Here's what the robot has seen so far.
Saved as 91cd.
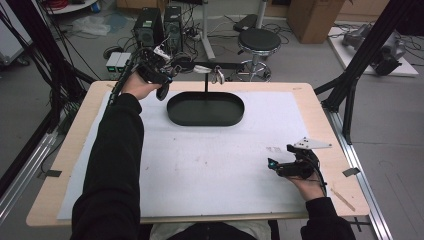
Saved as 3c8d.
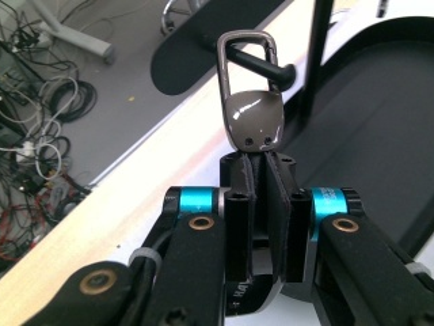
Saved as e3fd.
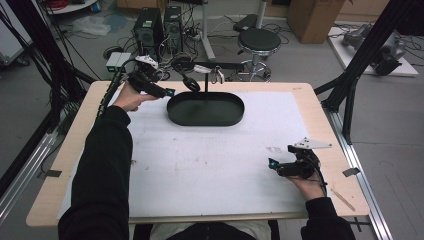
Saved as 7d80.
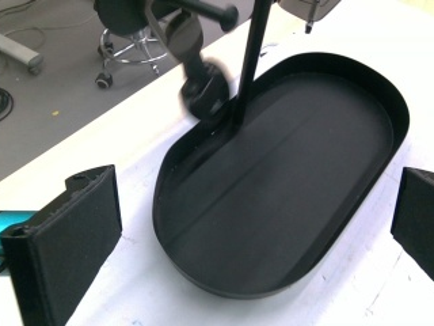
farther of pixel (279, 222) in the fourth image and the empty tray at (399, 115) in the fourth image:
empty tray at (399, 115) in the fourth image
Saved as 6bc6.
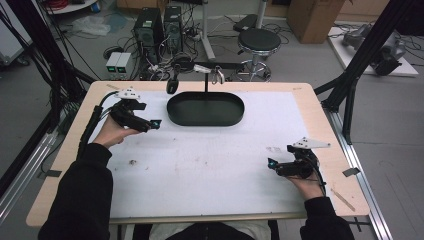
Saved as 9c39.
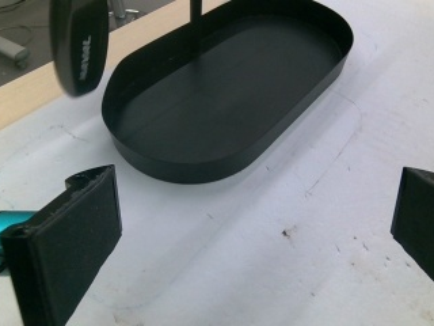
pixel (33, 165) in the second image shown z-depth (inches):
46.5
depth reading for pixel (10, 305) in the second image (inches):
12.0
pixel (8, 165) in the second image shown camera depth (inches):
47.6
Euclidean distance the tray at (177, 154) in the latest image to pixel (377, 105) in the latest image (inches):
8.2
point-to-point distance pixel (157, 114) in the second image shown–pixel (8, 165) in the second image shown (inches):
25.3
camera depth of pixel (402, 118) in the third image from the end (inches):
12.0
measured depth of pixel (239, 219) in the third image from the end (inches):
10.1
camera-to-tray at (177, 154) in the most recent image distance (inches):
9.9
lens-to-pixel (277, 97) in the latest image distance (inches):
11.7
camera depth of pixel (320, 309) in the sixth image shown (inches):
7.3
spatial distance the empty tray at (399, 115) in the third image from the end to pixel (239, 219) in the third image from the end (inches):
8.2
